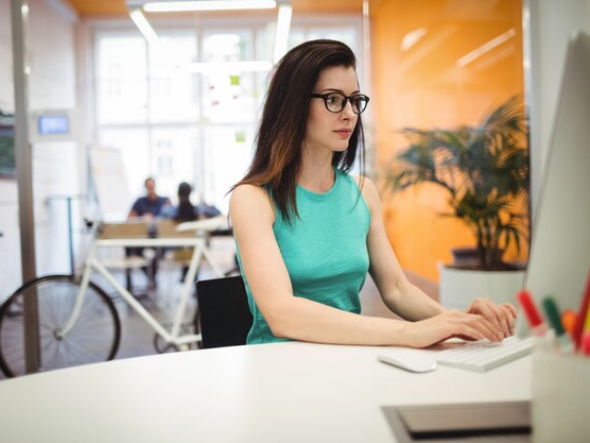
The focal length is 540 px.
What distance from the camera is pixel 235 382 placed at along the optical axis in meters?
0.79

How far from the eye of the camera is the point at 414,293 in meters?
1.30

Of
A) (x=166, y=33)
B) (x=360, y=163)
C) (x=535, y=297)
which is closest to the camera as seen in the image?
(x=535, y=297)

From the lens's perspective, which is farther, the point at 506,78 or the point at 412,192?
the point at 412,192

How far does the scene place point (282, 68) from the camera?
1326mm

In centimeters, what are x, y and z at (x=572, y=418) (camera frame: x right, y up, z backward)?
(25, -18, -49)

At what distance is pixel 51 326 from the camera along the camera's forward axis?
3128mm

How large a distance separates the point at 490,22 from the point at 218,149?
7.03 feet

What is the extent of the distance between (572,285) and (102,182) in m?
3.14

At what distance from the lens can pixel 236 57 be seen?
3779mm

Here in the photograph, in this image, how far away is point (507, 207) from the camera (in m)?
3.56

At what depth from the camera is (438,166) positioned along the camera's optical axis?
145 inches

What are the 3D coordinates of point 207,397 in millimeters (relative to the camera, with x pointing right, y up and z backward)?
(-119, -240, -733)

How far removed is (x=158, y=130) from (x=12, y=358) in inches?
66.4

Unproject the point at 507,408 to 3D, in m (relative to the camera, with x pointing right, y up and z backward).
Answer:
(0.26, -0.23, -0.66)

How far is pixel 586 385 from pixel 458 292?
3.02 metres

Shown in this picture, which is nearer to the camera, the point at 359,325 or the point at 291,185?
the point at 359,325

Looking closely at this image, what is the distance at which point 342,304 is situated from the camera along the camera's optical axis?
4.42 feet

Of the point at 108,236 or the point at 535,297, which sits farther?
the point at 108,236

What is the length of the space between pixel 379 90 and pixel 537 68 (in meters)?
1.55

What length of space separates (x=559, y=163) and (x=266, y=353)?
56cm

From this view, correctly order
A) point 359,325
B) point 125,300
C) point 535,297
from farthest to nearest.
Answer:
point 125,300, point 359,325, point 535,297

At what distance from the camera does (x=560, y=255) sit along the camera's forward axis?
2.04ft
